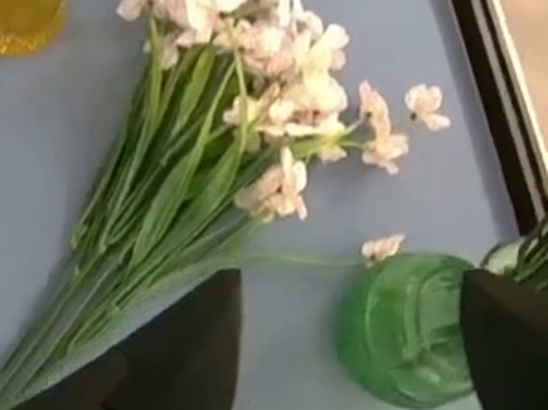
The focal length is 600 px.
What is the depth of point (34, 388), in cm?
26.4
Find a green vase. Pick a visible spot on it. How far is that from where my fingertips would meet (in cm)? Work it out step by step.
Where the fingertips would meet: at (366, 301), depth: about 10.9 cm
Green vase: at (399, 342), depth: about 25.6 cm
Ahead = object depth - fingertip depth = 25.6 - 10.9 = 14.7 cm
Right of the fingertips: about 2.9 cm
Down from the fingertips: about 4.3 cm
Distance = sqrt(ahead^2 + right^2 + down^2) = sqrt(14.7^2 + 2.9^2 + 4.3^2) = 15.6 cm
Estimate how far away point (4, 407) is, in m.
0.260
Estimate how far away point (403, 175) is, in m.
0.363
